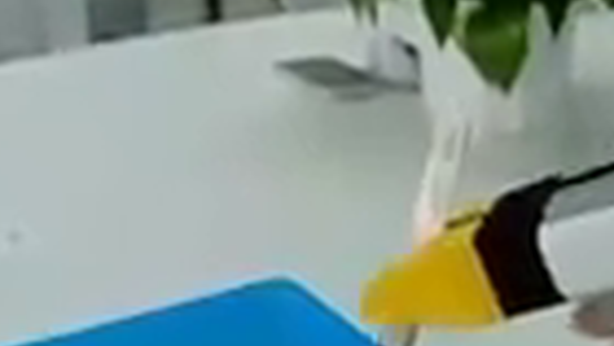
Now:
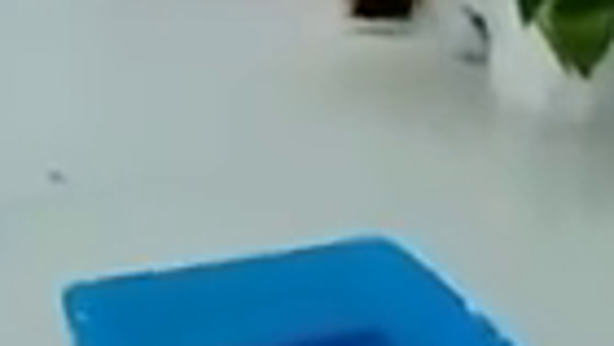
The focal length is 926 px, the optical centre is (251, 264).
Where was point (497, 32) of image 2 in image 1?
[425, 58]
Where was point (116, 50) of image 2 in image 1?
[57, 123]
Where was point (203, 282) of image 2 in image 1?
[104, 343]
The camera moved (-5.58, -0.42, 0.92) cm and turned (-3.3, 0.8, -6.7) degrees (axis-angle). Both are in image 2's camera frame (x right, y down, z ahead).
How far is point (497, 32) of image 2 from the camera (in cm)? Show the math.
Same point in image 1: (425, 58)
Lens distortion: too large to triangulate
Estimated depth ≈ 84.7 cm
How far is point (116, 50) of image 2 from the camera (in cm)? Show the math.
Same point in image 1: (57, 123)
Lens distortion: too large to triangulate
Estimated depth ≈ 87.9 cm
